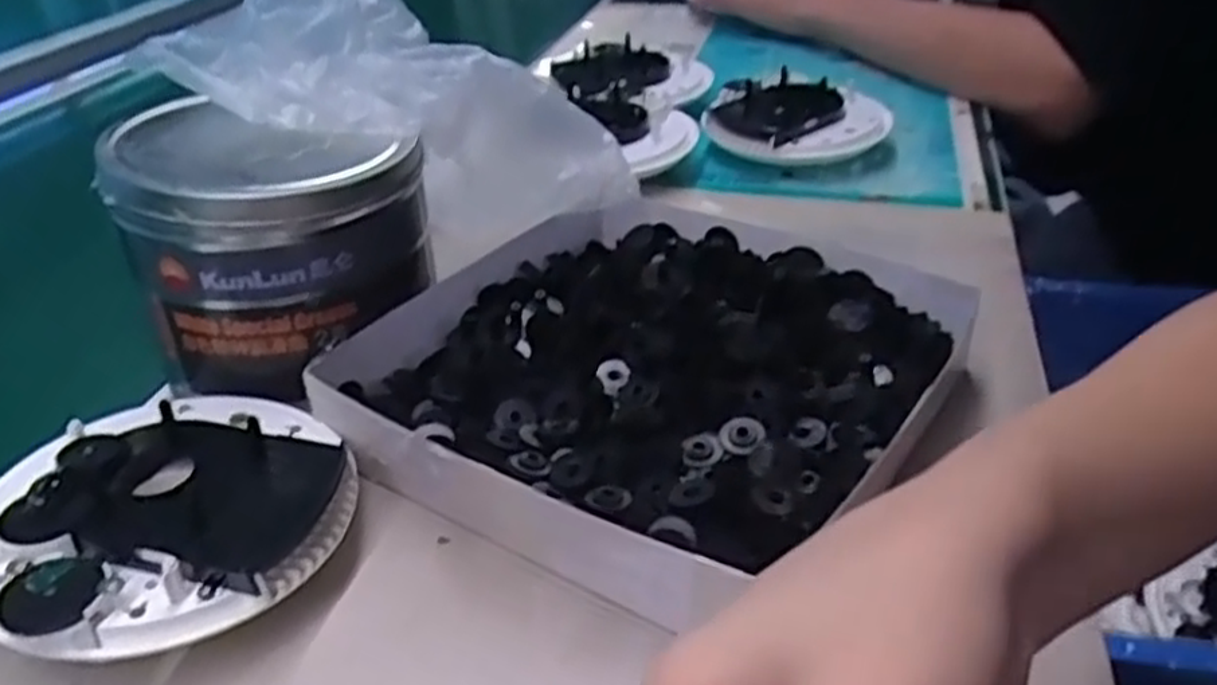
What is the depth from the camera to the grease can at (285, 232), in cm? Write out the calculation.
Edges: (93, 185), (424, 187)
Real span across the view ≈ 14.4 cm
Span in the image = √((424 − 93)² + (187 − 185)²) = 331 px
Focal length ≈ 930 px
Distance = focal length × real span ÷ span in the image = 930 × 14.4 ÷ 331 = 40.5 cm
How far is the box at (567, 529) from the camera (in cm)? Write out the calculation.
Edges: (305, 385), (978, 292)
Real span across the view ≈ 28.3 cm
Span in the image = √((978 − 305)² + (385 − 292)²) = 679 px
Distance = focal length × real span ÷ span in the image = 930 × 28.3 ÷ 679 = 38.8 cm
